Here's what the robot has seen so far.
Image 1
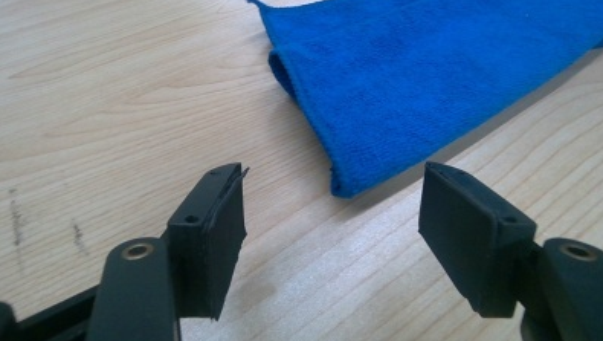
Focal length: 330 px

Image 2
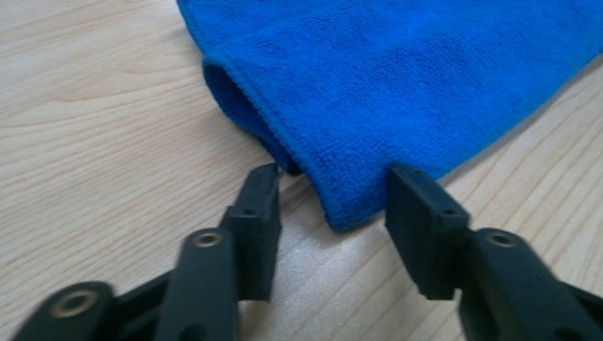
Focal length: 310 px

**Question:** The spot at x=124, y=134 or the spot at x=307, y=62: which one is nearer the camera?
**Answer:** spot at x=307, y=62

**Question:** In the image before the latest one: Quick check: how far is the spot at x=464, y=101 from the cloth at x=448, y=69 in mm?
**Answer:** 25

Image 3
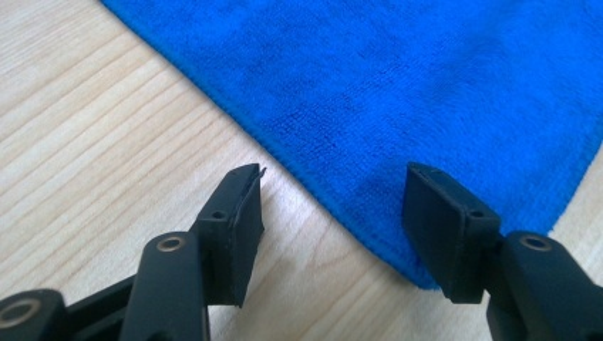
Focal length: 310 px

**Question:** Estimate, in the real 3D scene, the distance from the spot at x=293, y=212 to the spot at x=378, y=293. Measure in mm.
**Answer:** 39

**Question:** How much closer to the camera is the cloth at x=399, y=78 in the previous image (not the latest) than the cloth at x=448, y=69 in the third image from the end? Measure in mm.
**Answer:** 75

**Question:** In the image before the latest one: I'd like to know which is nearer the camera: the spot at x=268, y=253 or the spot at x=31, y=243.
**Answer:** spot at x=268, y=253

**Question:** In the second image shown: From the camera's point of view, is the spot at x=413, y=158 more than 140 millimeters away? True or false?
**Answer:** false

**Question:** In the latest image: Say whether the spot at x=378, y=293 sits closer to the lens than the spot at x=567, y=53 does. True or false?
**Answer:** true

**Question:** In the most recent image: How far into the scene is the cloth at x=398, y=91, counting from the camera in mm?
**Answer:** 128

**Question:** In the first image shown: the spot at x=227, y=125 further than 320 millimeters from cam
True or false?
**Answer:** false

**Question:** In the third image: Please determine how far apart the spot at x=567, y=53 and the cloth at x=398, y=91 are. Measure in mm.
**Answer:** 80

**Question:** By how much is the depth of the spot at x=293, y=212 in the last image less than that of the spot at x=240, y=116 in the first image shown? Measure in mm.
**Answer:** 58

